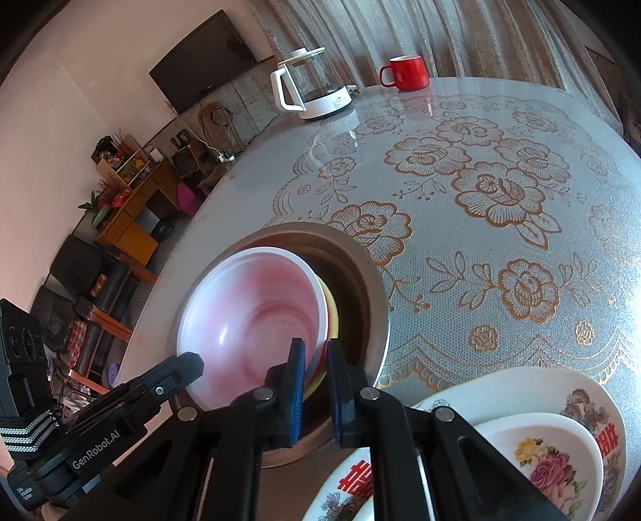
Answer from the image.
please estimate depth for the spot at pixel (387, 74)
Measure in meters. 0.43
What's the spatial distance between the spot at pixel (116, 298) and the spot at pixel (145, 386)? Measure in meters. 2.54
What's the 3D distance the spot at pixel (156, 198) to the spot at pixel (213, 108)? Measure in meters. 1.35
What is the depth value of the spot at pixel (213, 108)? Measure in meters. 1.64
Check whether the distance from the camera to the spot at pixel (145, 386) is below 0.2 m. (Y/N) Y
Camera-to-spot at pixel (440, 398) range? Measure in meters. 0.10
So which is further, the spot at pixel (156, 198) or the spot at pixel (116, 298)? spot at pixel (156, 198)
